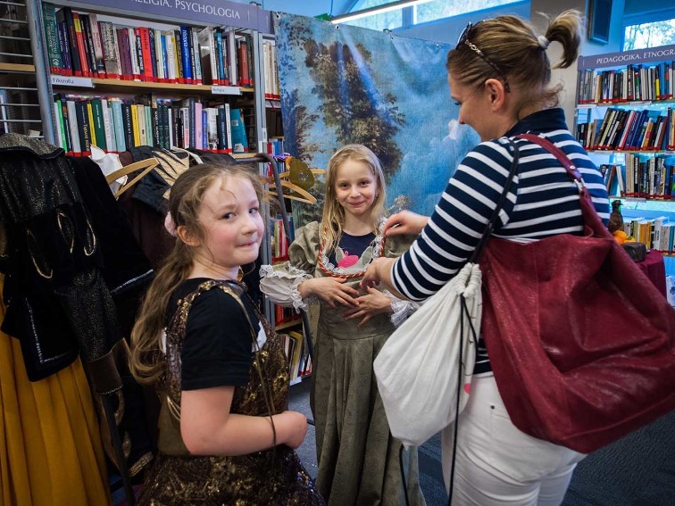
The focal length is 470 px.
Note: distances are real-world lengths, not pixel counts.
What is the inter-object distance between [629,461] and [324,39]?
2.77 metres

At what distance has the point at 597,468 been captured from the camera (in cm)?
225

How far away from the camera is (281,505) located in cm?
105

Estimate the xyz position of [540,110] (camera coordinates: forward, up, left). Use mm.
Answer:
(973, 297, -422)

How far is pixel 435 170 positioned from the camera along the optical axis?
346 cm

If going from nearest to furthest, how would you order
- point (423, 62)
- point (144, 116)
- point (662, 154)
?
point (144, 116)
point (423, 62)
point (662, 154)

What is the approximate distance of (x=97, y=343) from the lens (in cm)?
149

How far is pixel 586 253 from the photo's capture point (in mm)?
807

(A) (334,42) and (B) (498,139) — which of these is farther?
(A) (334,42)

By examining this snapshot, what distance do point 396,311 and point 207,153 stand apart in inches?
43.2

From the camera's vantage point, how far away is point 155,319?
1.09 meters

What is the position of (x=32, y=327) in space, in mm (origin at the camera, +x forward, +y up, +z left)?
(1426, -223, 917)

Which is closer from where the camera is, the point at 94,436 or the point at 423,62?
the point at 94,436

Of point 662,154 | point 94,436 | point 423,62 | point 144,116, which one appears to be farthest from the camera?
point 662,154

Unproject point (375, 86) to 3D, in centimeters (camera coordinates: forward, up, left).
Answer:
(307, 109, -25)

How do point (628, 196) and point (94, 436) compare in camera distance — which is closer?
point (94, 436)

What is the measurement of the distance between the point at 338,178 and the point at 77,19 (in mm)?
1534

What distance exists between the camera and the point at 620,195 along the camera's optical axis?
456cm

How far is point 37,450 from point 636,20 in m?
6.86

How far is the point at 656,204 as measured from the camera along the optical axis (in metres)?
4.81

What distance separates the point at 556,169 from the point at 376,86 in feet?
7.90

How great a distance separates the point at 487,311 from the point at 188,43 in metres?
2.28

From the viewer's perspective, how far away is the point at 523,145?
878 mm
